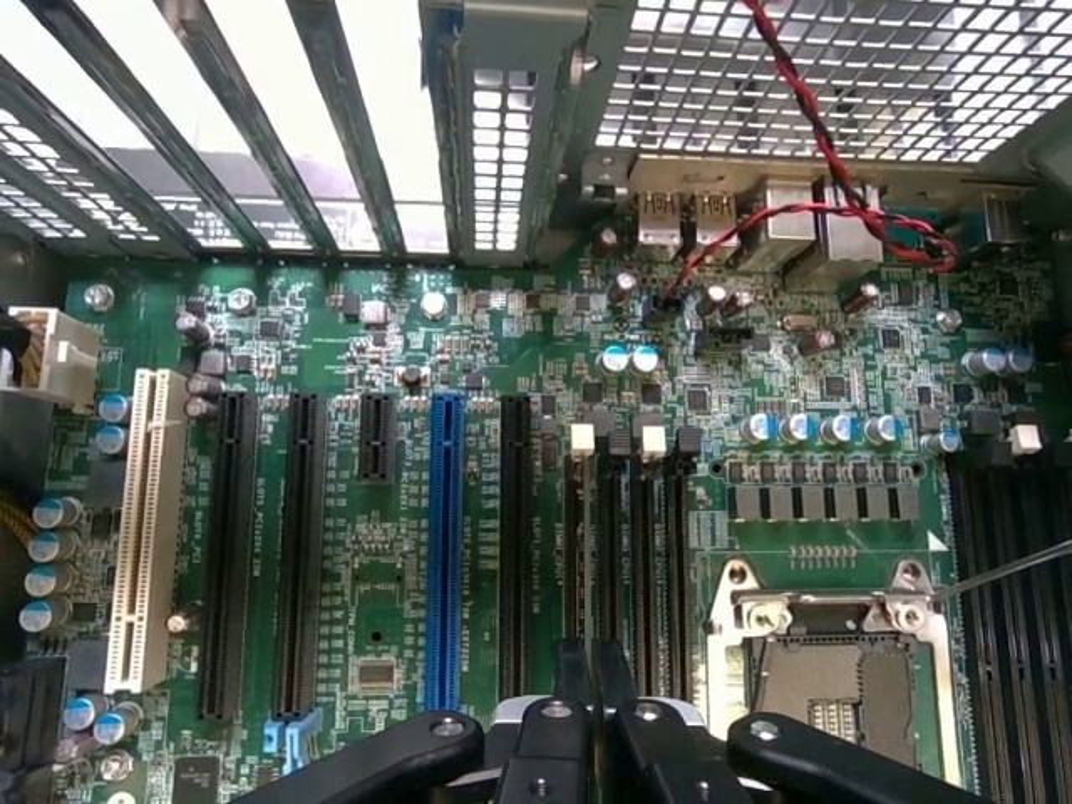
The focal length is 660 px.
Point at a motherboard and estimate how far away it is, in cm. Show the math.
Pixel: (396, 478)
Edge pixels: (74, 529), (950, 511)
Apparent size = sqrt((950 - 74)^2 + (529 - 511)^2) = 876 px
True size ≈ 26.6 cm
Depth = focal length * true size / apparent size = 660 * 26.6 / 876 = 20.0 cm
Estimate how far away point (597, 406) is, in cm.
20.6
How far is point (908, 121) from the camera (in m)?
0.167
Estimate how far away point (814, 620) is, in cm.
20.0
